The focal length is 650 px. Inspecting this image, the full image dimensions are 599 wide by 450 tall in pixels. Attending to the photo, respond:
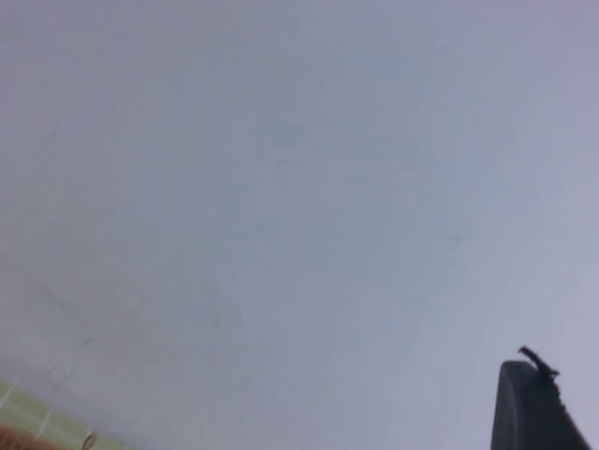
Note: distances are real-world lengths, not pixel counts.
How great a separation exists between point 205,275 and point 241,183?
0.074 meters

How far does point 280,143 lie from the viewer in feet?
1.535

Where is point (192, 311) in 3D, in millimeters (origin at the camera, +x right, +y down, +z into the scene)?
(-80, 66, 494)

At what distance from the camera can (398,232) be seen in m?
0.492

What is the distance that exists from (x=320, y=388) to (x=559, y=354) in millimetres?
204

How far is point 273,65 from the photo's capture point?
1.488 ft

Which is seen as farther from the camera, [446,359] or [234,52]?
[446,359]

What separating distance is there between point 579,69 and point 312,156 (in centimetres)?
20.9

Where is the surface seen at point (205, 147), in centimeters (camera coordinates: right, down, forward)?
(-6.5, -5.4, 46.5)

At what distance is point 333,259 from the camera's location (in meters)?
0.493

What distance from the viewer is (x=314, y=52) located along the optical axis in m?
0.453

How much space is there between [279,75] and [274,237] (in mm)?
117

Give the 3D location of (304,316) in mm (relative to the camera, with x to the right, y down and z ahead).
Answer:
(4, 72, 503)

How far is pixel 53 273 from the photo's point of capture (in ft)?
1.566

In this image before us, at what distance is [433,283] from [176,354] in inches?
8.14

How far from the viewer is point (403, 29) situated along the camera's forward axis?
0.455 meters

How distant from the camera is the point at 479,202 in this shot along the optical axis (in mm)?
492

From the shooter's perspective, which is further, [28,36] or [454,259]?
[454,259]

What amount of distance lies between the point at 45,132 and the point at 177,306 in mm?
151

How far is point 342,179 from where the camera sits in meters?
0.478
